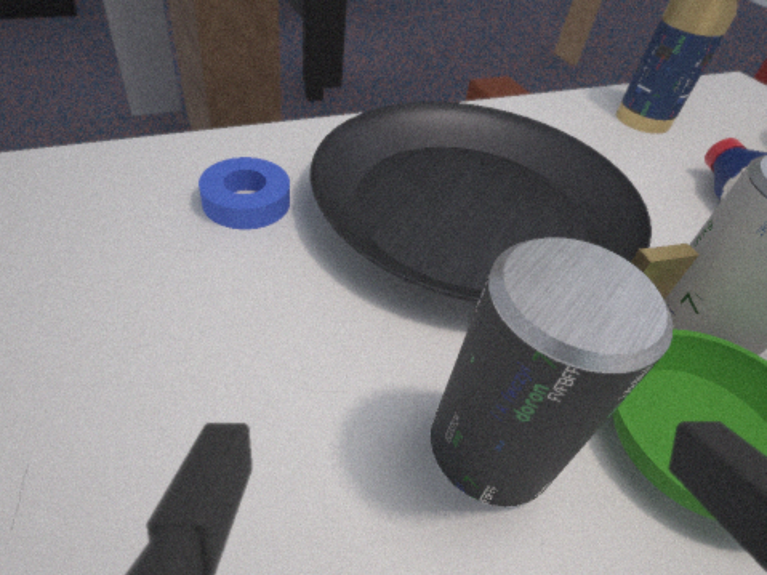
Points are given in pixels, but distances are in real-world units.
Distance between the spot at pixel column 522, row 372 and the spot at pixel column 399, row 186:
27.3 cm
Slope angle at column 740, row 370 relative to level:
66°
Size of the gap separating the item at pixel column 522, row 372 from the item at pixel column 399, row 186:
4.6 cm
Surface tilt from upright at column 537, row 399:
0°
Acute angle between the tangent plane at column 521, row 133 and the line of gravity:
53°
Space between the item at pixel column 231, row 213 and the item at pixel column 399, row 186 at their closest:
1.9 cm
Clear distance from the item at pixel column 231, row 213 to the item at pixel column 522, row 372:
19.0 cm
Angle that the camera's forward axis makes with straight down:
45°
